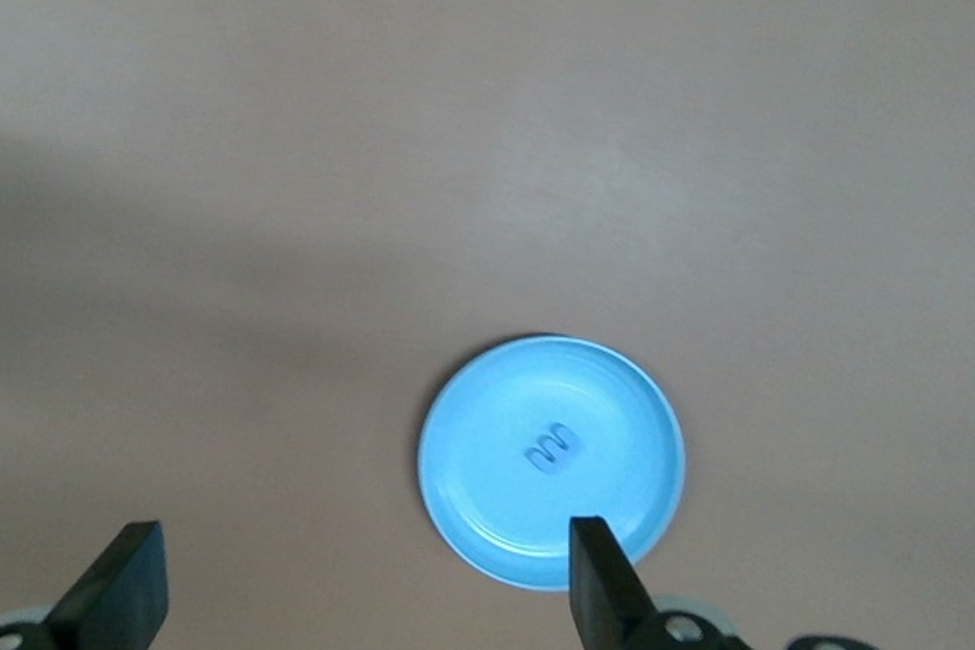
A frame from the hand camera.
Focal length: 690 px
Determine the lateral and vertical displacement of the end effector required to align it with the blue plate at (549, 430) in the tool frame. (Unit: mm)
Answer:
119 right, 100 down
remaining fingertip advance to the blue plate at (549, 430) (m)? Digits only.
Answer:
0.357
